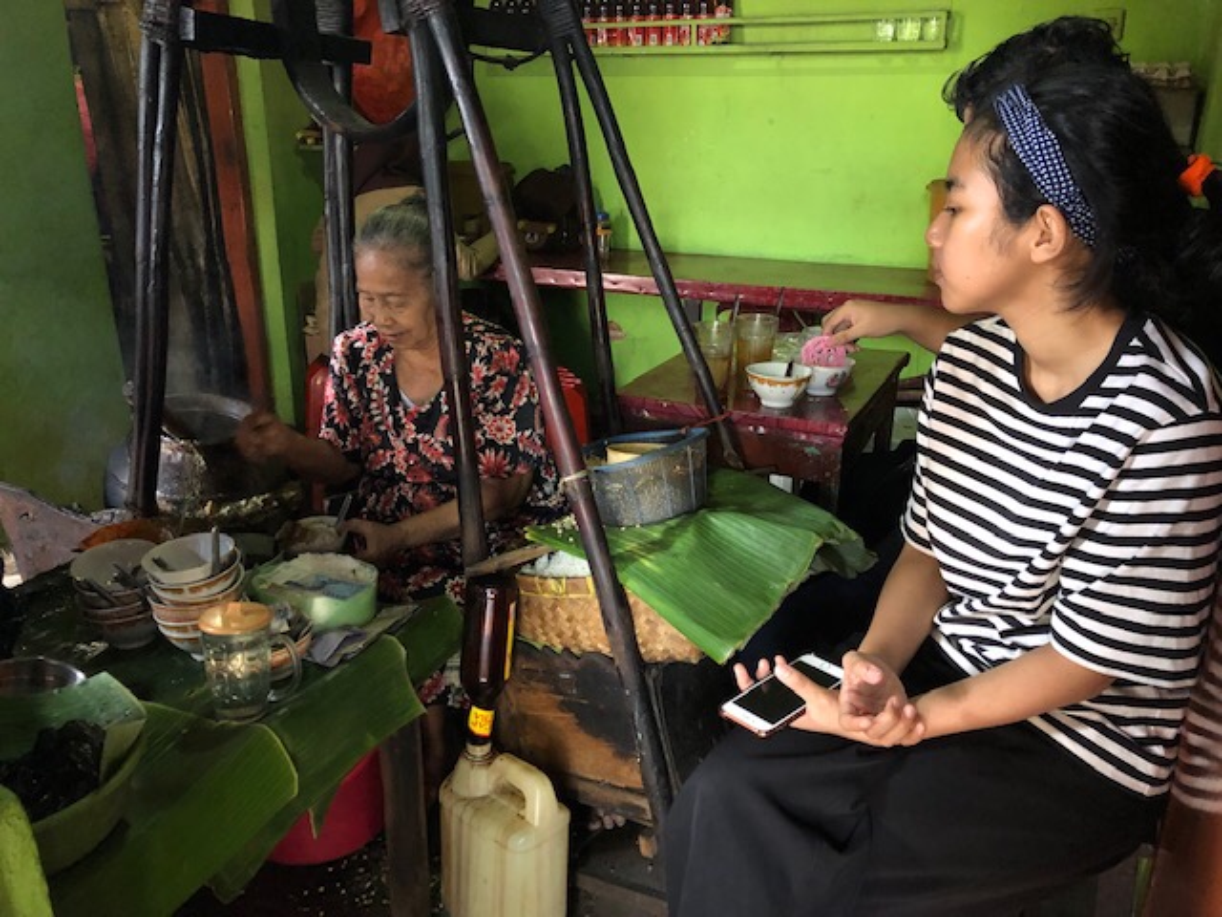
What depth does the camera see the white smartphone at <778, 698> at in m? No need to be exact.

1.15

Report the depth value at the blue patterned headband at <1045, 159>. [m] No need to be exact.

1.05

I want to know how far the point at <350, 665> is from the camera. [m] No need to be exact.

1.14

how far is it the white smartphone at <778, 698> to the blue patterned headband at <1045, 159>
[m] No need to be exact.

0.49

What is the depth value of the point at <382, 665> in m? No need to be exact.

1.15

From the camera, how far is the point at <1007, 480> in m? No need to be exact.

1.15

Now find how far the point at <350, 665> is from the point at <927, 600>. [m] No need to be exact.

0.53

